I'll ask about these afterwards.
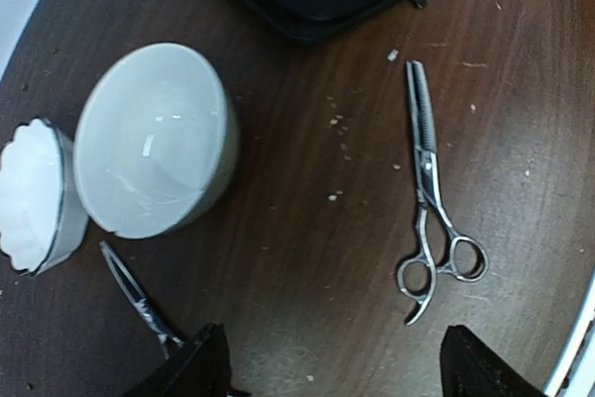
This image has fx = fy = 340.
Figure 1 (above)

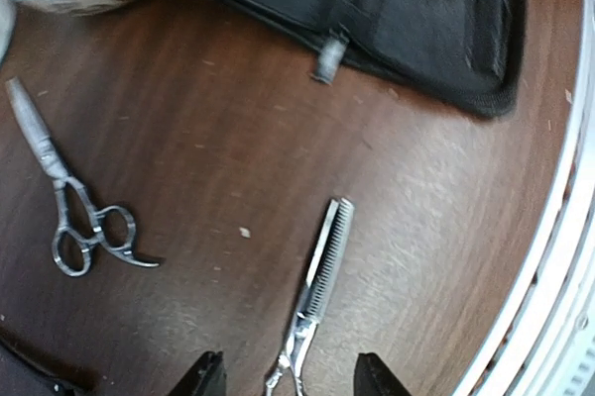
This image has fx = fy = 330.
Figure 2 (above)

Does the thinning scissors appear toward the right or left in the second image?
left
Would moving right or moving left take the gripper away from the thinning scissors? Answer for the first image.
left
